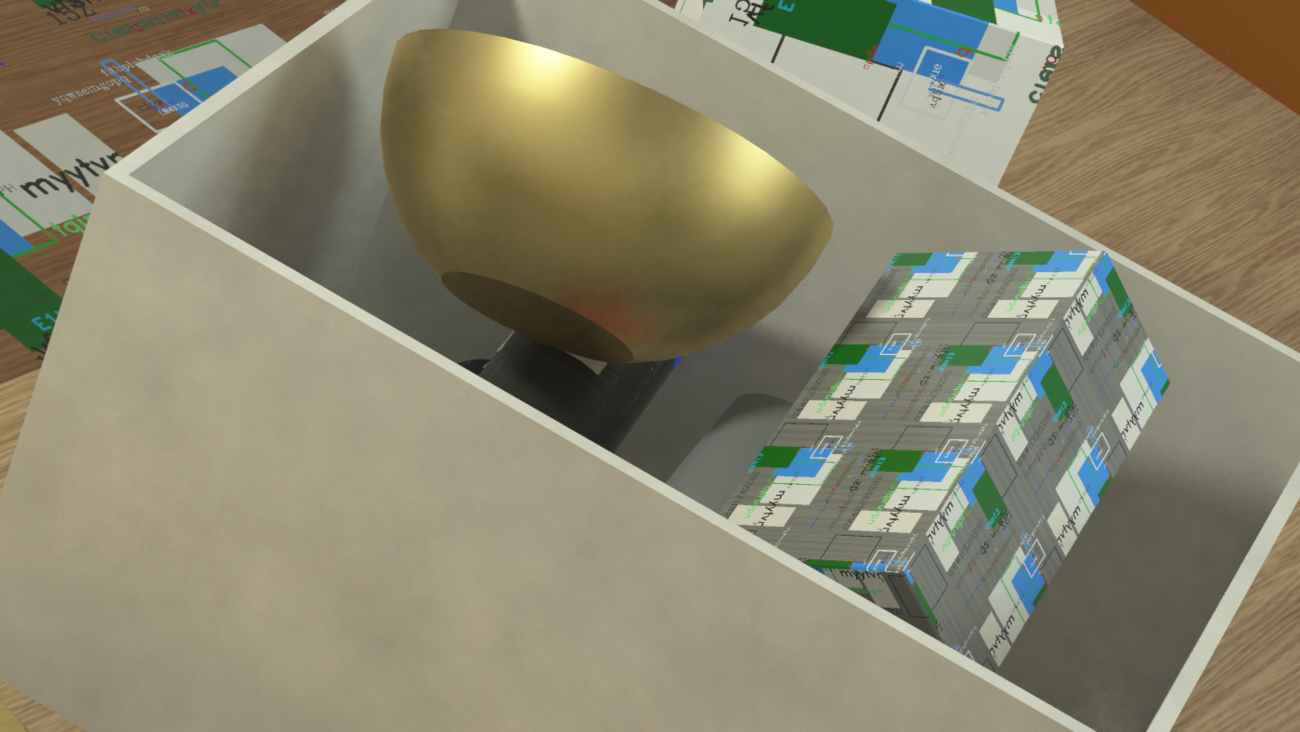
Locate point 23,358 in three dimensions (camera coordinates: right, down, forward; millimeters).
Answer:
(-449, -6, 2612)

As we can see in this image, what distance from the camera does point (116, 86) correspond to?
293.8 centimetres

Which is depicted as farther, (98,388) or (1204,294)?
(1204,294)

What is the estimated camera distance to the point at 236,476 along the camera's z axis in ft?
4.136

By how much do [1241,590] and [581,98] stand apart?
0.943 feet

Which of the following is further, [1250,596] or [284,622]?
[1250,596]

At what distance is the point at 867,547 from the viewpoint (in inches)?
49.06

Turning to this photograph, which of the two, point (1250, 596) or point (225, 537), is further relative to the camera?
point (1250, 596)

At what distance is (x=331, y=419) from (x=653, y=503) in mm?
118

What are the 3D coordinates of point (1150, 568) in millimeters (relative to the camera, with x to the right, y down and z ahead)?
(202, 82, 1475)

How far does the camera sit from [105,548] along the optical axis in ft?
4.258

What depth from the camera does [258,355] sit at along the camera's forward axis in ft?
4.053

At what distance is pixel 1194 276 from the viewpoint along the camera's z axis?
1905 millimetres

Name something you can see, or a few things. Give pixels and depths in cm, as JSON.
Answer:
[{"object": "box", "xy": [959, 438], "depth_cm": 127.1}]

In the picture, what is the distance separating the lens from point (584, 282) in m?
1.307

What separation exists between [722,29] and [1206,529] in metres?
0.314

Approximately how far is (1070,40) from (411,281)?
2.086 feet

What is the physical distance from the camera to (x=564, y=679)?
124.1cm
